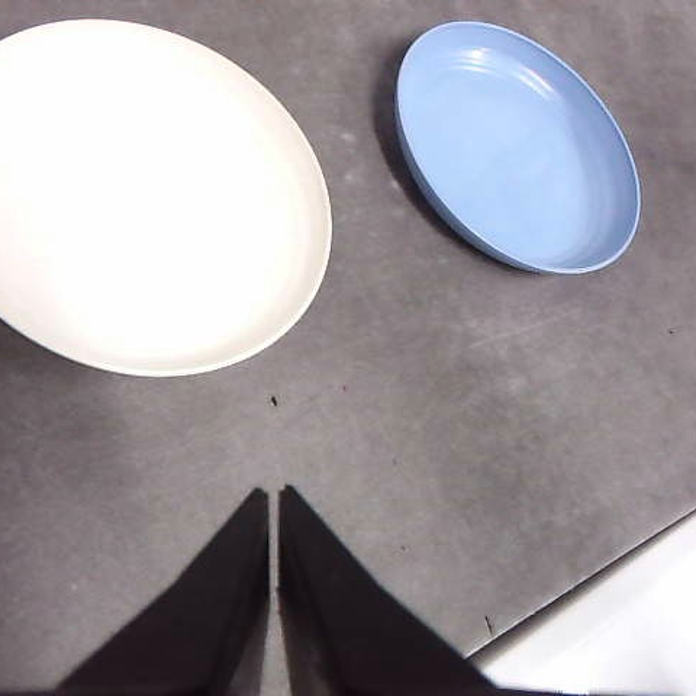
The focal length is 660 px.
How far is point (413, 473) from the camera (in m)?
0.359
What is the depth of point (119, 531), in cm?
29.2
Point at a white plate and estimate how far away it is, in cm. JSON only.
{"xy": [126, 196], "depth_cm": 35.0}
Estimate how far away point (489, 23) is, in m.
0.486
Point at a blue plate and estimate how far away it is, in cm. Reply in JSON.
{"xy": [516, 152], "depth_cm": 48.1}
